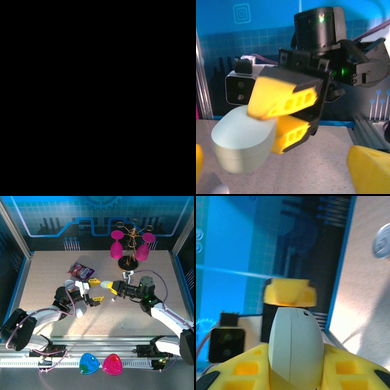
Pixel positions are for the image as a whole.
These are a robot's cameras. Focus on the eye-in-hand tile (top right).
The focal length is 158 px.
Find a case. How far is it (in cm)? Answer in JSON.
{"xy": [244, 141], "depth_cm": 9.5}
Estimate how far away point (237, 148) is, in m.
0.089
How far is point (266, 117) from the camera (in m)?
0.113
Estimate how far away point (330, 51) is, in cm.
24.3
